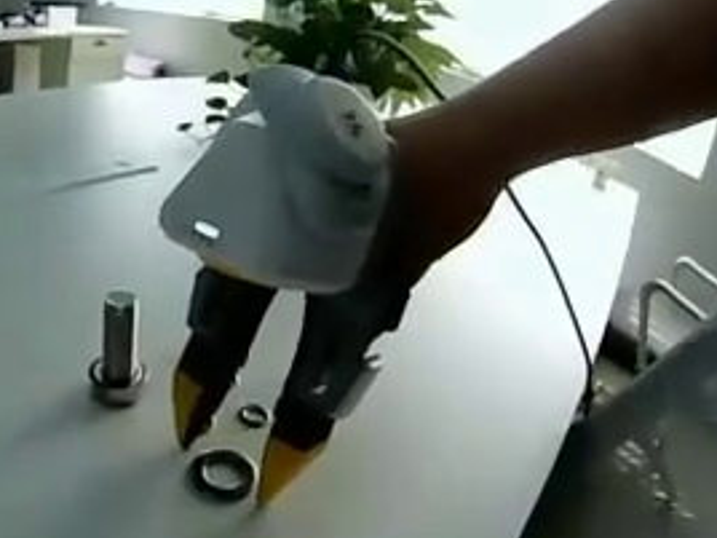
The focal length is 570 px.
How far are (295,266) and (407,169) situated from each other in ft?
0.269

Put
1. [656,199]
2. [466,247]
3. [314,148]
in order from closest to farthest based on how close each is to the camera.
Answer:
[314,148]
[466,247]
[656,199]

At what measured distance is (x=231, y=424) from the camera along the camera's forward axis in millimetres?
312

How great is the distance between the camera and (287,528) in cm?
25.7

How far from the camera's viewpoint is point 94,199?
57.1 centimetres

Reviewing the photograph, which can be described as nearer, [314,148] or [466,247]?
[314,148]

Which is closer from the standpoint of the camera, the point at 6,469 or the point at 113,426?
the point at 6,469

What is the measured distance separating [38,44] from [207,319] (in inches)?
126.75

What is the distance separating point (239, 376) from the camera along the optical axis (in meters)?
0.356

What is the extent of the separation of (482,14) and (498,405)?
7.884 feet

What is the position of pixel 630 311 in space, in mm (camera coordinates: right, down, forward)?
(803, 90, 1522)

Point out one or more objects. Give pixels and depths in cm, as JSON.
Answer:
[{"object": "bolt", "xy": [116, 351], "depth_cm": 28.8}, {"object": "large washer", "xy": [223, 477], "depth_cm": 27.2}]

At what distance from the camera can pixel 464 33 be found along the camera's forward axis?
96.88 inches

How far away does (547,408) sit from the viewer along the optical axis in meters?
0.433

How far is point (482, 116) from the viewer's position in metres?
0.253

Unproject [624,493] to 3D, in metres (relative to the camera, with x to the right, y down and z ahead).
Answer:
(0.203, 0.146, 0.357)

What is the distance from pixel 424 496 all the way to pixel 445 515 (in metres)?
0.017

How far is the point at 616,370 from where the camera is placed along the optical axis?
4.952 feet
